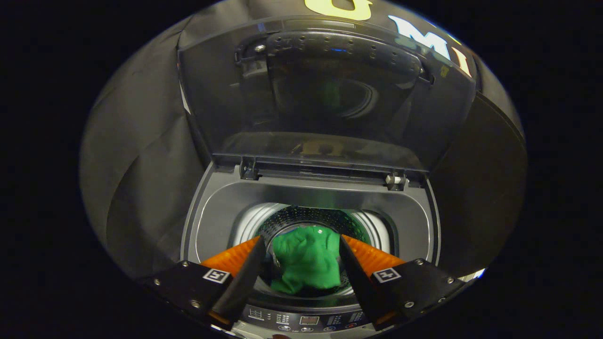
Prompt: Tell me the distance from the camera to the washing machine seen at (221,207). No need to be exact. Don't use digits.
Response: twenty-one centimetres

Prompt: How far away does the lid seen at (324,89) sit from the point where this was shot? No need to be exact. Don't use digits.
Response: twelve centimetres

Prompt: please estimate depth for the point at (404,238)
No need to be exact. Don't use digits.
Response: twenty centimetres

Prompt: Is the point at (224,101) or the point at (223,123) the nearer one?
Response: the point at (224,101)

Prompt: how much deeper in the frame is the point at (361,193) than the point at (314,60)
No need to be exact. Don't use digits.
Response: twelve centimetres

